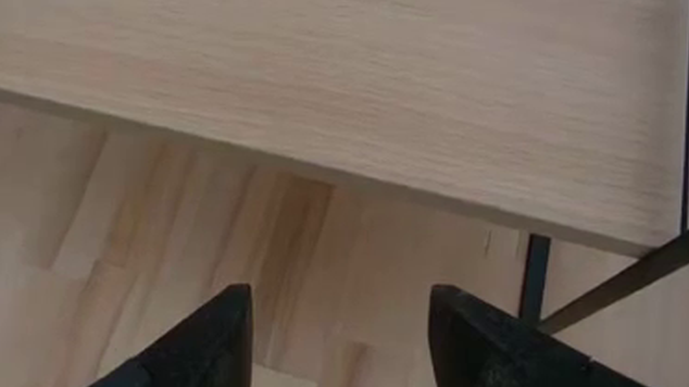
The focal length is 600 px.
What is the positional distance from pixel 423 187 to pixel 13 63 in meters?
0.152

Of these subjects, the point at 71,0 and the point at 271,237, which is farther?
the point at 271,237

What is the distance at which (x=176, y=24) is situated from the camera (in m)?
0.218

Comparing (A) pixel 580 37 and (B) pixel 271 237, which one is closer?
(A) pixel 580 37

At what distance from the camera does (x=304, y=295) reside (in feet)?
1.078

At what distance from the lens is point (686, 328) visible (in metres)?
0.333

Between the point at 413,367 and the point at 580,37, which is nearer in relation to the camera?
the point at 580,37

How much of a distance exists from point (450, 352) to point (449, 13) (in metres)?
0.159

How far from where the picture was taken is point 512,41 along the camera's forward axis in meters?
0.221

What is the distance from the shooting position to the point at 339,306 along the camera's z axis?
32.7cm

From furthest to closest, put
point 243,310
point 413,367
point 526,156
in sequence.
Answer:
point 413,367
point 526,156
point 243,310

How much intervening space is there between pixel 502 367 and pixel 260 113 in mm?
144

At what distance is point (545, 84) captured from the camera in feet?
0.703

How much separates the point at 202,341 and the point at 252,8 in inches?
6.69

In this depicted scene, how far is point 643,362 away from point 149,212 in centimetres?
28.3

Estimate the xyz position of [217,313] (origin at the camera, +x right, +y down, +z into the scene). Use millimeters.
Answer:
(-19, 18, 89)

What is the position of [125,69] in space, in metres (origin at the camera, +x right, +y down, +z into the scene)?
(-0.078, -0.044, 0.209)

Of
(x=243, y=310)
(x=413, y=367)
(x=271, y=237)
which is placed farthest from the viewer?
(x=271, y=237)

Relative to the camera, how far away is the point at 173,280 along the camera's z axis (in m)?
0.327

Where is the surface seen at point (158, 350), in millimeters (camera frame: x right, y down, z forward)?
(-24, 20, 74)

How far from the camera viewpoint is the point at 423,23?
22.3cm

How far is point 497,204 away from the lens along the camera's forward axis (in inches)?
7.68

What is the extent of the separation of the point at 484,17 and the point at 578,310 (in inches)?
4.89
